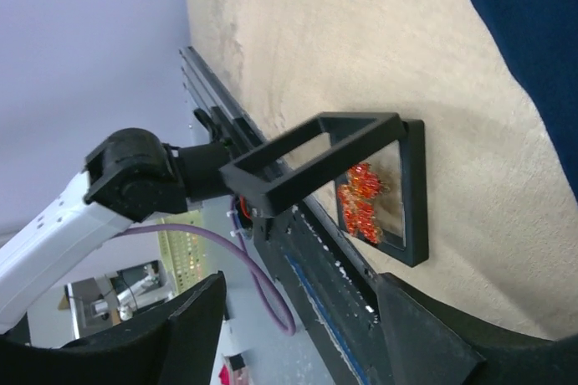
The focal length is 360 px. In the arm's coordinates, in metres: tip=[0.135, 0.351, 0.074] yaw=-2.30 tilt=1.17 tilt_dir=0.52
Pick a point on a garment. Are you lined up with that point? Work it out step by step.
Garment: pixel (572, 31)
Going straight down, the gripper lands at: (423, 241)
Error right in the image ≈ 0.043 m
Error up in the image ≈ 0.092 m
Image right, in the arm's axes = (cos(yaw), sin(yaw)) = (cos(-2.30), sin(-2.30)) = (-0.666, -0.746)
Image up, in the arm's axes = (-sin(yaw), cos(yaw)) = (0.746, -0.666)
Move = error right · image right + error up · image up = 0.043 · (-0.666, -0.746) + 0.092 · (0.746, -0.666) = (0.040, -0.093) m
Target = tip + move = (0.135, 0.351) + (0.040, -0.093) = (0.175, 0.258) m
Distance to move = √(0.040² + (-0.093)²) = 0.101 m
Lined up (within 0.02 m)? 0.101 ≥ 0.02, so no
